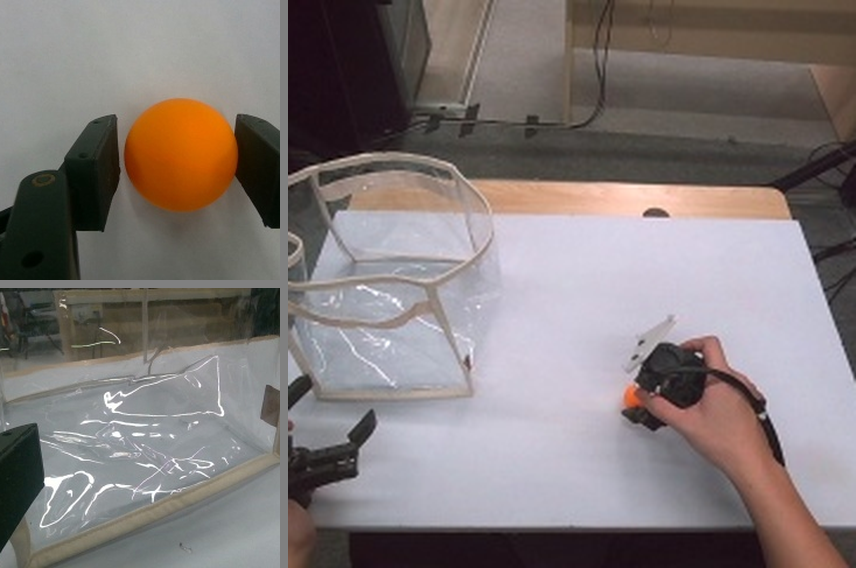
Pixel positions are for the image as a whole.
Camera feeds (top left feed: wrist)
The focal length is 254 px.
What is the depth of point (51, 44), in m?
0.114
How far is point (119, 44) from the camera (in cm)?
11.4
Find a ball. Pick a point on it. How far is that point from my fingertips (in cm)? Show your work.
Where the fingertips would meet: at (178, 159), depth ≈ 11.2 cm
Ball: at (180, 161), depth ≈ 7.8 cm
Forward = object depth − fingertip depth = 7.8 − 11.2 = -3.4 cm
Right of the fingertips ≈ -0.2 cm
Down from the fingertips ≈ -0.2 cm
Straight-line distance = √(forward² + right² + down²) = √((-3.4)² + (-0.2)² + (-0.2)²) = 3.4 cm
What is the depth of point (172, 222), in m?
0.111
